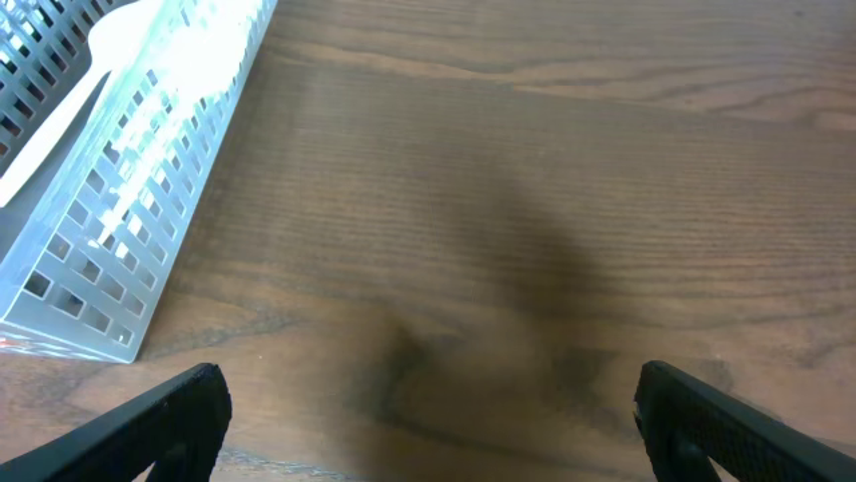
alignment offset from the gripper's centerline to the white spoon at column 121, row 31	20 cm to the left and 8 cm up
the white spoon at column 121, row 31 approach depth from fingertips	24 cm
